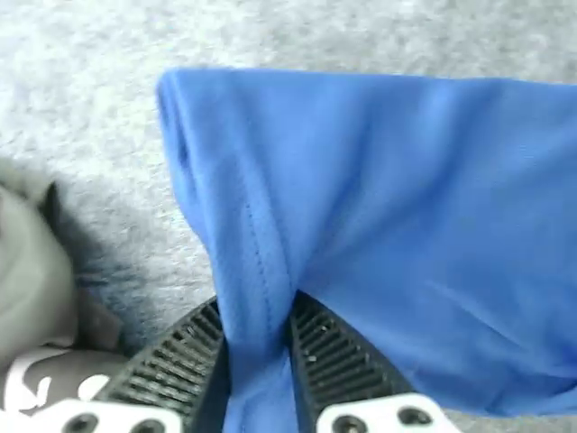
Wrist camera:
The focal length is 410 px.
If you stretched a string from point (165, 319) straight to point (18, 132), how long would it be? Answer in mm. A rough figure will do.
around 105 mm
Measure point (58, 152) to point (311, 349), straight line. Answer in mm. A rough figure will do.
around 146 mm
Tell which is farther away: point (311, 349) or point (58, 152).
point (58, 152)
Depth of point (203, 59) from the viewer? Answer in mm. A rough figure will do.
around 164 mm
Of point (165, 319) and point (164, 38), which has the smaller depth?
point (164, 38)
